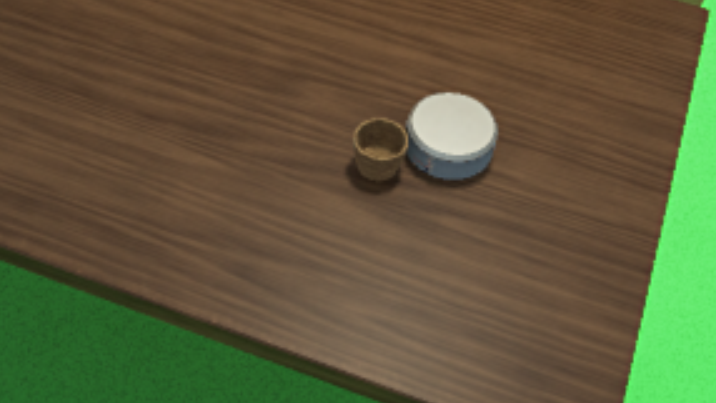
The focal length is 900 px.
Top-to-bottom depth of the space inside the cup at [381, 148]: 3.0 centimetres
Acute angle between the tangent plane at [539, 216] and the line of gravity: 90 degrees
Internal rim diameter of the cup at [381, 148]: 4.5 centimetres
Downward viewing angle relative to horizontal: 52 degrees
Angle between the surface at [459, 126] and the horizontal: 0 degrees
